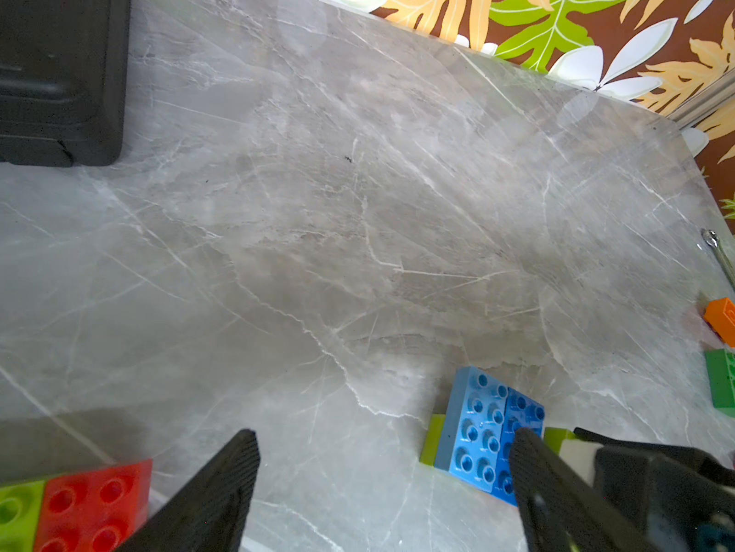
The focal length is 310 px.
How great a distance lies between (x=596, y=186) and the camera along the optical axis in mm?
395

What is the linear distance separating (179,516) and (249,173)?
226 mm

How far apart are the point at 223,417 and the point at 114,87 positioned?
8.08 inches

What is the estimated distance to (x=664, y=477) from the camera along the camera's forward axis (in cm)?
9.4

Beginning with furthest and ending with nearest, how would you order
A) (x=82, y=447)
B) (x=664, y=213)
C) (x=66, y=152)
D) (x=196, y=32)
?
(x=664, y=213) > (x=196, y=32) > (x=66, y=152) > (x=82, y=447)

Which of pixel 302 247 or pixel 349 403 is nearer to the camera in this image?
pixel 349 403

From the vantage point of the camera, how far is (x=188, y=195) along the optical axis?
8.97 inches

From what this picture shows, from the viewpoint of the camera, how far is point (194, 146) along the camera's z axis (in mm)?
241

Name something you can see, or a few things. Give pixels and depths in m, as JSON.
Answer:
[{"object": "orange brick", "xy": [731, 327], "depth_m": 0.355}, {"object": "dark green brick", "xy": [731, 382], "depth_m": 0.322}]

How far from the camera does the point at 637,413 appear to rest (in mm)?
291

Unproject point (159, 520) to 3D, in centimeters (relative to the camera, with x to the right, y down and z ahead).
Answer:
(-4.1, 4.6, 6.5)

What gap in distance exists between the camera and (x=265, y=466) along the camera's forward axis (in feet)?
0.62

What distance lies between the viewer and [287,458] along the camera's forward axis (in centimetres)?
19.3

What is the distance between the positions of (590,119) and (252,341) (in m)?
0.55

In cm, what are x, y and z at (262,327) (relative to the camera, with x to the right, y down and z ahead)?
(-7.0, 3.2, 21.4)

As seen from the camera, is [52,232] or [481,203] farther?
[481,203]

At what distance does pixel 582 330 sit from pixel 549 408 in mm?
92

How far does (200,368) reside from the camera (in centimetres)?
19.6
